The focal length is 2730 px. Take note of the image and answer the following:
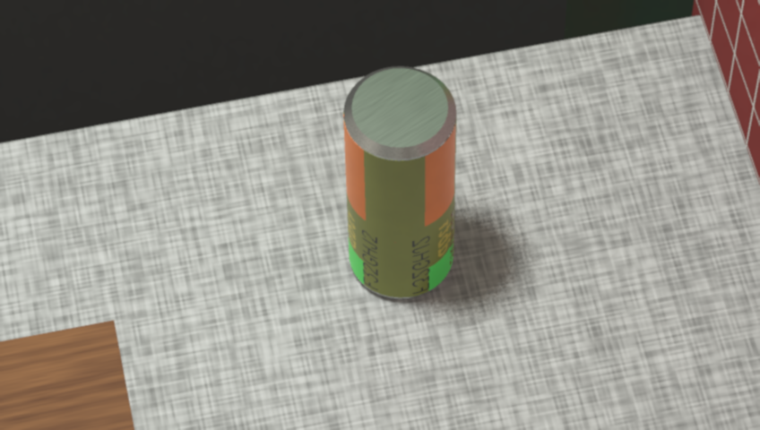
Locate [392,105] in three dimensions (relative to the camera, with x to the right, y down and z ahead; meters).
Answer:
(0.006, -0.051, 1.276)

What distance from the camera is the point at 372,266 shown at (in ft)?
4.44

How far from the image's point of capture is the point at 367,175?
1285 mm

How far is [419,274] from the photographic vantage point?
1.35 m

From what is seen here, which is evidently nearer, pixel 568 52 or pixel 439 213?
pixel 439 213

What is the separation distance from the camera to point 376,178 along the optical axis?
1283 millimetres

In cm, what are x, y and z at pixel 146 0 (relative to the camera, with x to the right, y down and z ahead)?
(-15.7, -14.5, 184.2)

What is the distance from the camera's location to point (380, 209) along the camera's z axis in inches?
51.34

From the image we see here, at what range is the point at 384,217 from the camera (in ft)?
4.29

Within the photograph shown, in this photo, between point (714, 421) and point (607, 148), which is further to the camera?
point (607, 148)

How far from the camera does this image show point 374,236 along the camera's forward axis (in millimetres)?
1328

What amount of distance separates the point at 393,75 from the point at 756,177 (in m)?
0.23

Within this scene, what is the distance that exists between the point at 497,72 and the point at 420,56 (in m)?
0.52

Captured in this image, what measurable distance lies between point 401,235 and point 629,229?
140 mm

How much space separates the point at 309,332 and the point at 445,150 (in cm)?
14.2

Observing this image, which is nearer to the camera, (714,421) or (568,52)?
(714,421)

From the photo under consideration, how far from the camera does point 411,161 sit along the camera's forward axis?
1.27 meters
